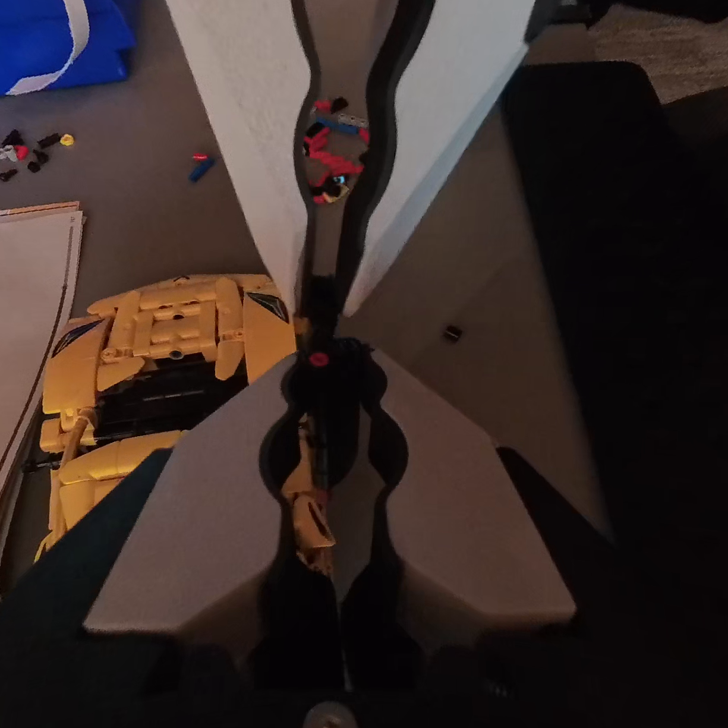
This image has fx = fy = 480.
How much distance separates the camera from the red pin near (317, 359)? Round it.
0.12m
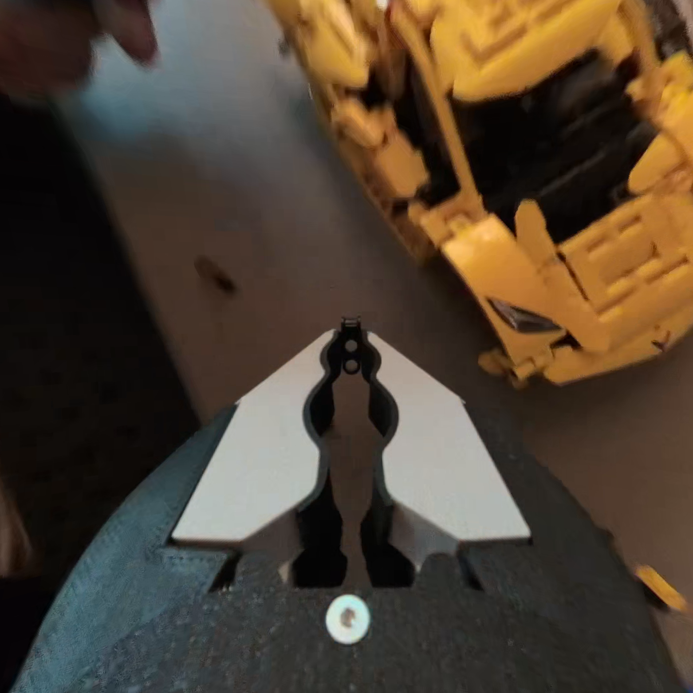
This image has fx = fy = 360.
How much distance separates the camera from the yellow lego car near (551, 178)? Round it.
0.15m
